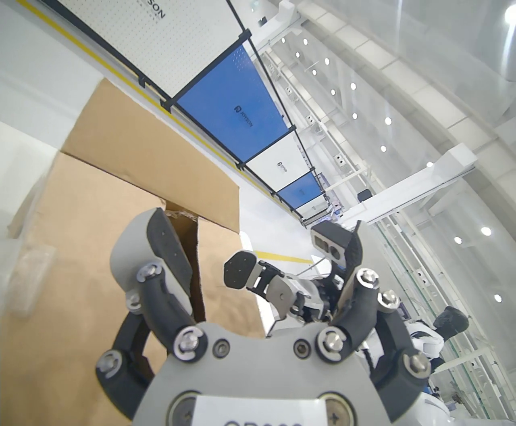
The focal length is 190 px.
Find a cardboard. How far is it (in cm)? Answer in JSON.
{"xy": [115, 135], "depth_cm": 21.9}
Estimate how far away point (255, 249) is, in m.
2.342
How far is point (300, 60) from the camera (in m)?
9.695
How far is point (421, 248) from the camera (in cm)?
790.5
